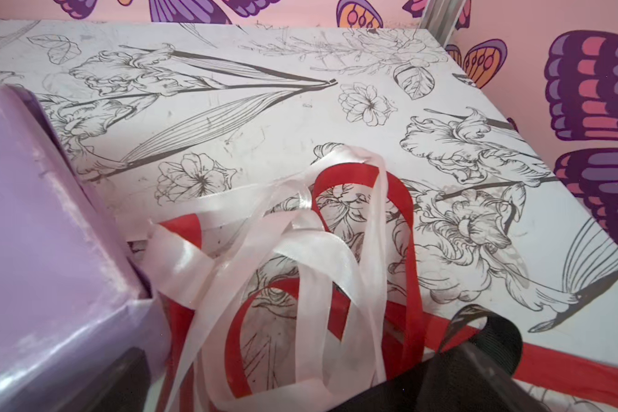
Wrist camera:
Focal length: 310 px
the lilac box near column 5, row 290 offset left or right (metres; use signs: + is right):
-0.082
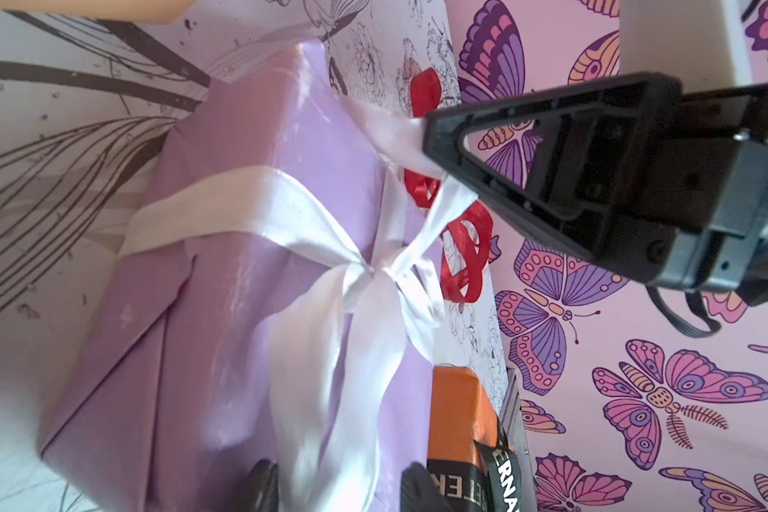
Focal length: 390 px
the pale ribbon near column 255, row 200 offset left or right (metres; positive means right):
-0.025
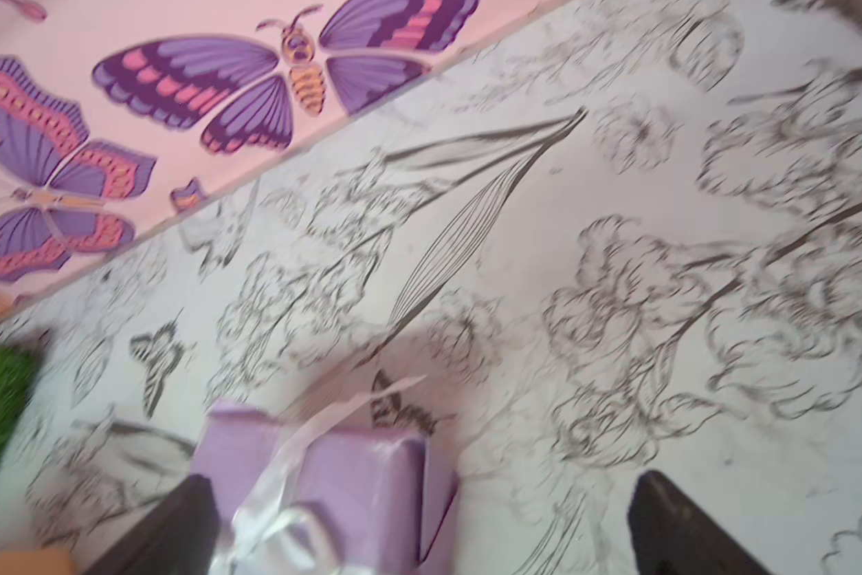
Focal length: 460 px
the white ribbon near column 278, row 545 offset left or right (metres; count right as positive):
-0.066
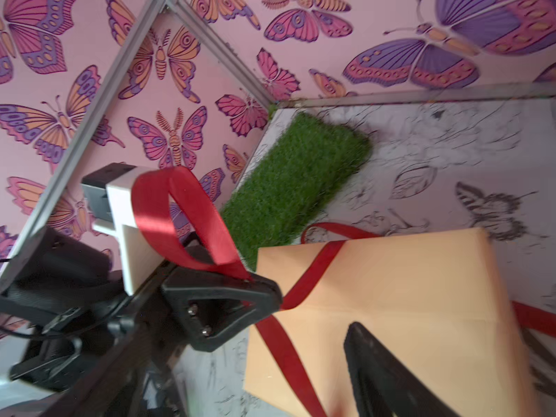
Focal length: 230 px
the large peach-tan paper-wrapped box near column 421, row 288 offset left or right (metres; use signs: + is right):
0.142
